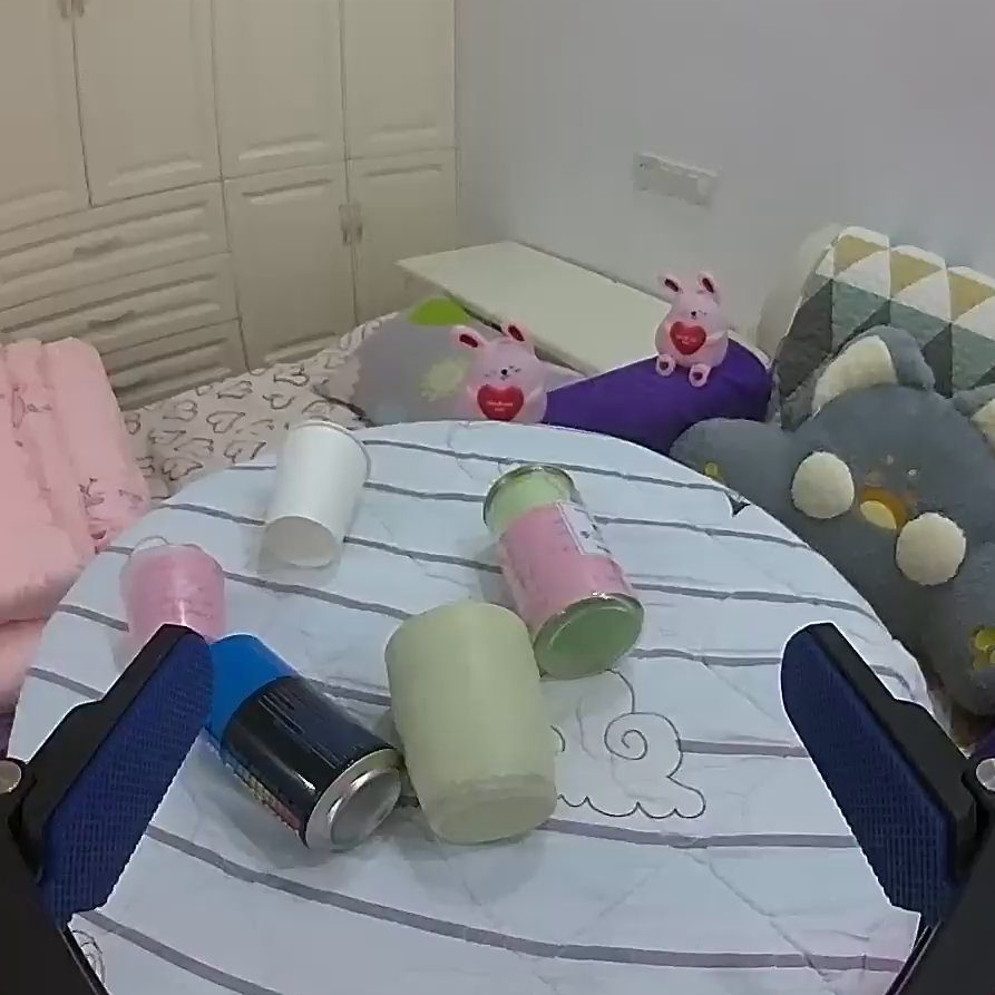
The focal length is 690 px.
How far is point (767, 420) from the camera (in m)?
1.071
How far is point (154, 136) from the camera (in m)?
1.617
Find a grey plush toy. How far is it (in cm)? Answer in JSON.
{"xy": [888, 476], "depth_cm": 79.4}
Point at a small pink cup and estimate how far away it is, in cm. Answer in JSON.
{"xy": [171, 582], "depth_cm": 36.3}
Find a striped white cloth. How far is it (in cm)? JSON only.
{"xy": [604, 978], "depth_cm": 22.2}
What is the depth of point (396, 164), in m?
2.080
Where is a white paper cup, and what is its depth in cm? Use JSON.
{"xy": [325, 466], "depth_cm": 46.8}
